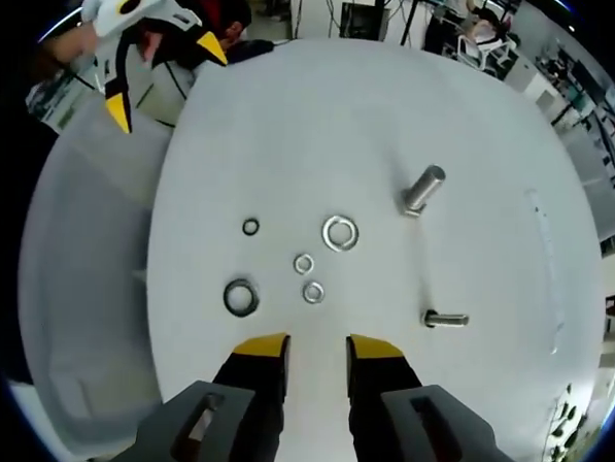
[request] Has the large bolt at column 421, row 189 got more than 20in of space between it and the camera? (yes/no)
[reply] No
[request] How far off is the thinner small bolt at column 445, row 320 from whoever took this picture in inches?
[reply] Approx. 5.6in
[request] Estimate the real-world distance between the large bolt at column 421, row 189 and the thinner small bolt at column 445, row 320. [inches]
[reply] Approx. 4.5in
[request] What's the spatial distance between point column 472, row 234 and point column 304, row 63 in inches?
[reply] Approx. 15.1in
